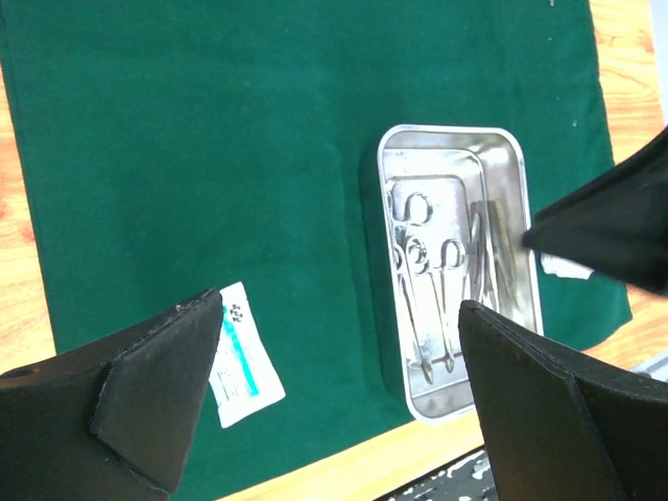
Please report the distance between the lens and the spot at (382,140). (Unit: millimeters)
313 mm
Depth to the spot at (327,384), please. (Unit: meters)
0.33 m
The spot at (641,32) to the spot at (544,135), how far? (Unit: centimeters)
28 cm
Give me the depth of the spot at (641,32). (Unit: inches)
22 in
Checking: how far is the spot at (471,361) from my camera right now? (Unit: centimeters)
13 cm
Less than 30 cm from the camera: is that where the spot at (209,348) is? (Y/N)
Y
